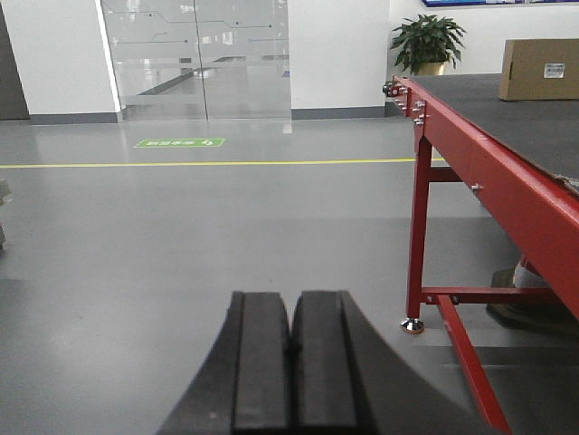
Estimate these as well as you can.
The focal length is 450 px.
<question>For this image, determine the depth of the package at column 539, row 70.
(1) 396 centimetres (2) 209 centimetres (3) 111 centimetres</question>
<answer>(3)</answer>
<question>For this image, determine the depth of the red-framed conveyor table at column 469, row 154.
(1) 85 centimetres (2) 41 centimetres</question>
<answer>(1)</answer>
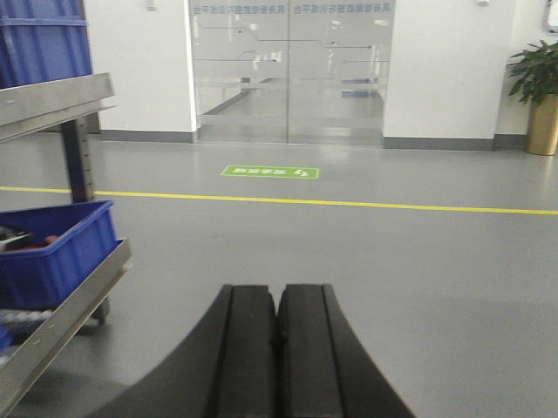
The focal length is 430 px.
<question>For this image, determine the depth of the blue bin at column 53, row 252.
(1) 115 centimetres (2) 208 centimetres</question>
<answer>(1)</answer>
<question>For this image, determine the depth of the metal rack at column 61, row 308.
(1) 115 centimetres (2) 192 centimetres</question>
<answer>(1)</answer>
